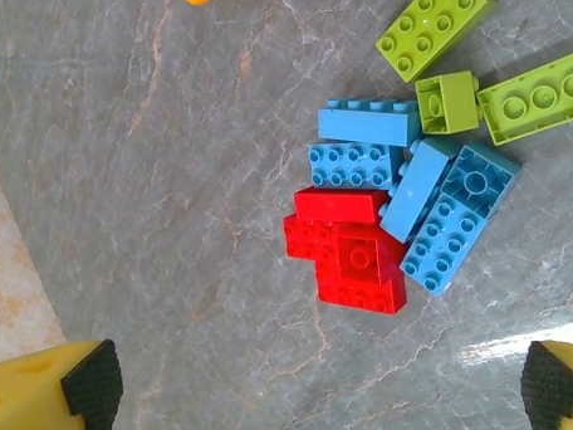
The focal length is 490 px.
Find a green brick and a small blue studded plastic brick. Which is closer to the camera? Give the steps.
Green brick: at (571, 88), depth ≈ 25.0 cm
Small blue studded plastic brick: at (339, 164), depth ≈ 33.4 cm
Compare the depths: 25.0 < 33.4
Closer to the camera: green brick
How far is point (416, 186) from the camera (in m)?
0.289
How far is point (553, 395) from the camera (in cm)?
8.2
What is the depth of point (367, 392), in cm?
38.9
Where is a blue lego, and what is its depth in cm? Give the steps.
Location: (376, 122)
Opposite edges: (370, 143), (371, 100)
Size in the image = sqrt((371 - 370)^2 + (143 - 100)^2) = 43 px
Actual size ≈ 2.6 cm
Depth = focal length * actual size / size in the image = 490 * 2.6 / 43 = 29.6 cm
